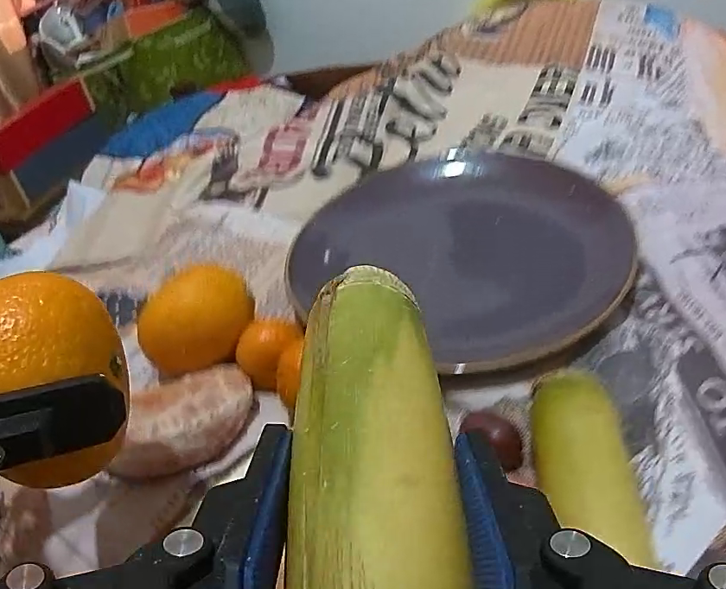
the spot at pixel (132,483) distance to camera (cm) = 21.7
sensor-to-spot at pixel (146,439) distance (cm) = 21.4
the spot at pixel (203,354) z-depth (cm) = 24.4
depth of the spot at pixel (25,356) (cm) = 12.0
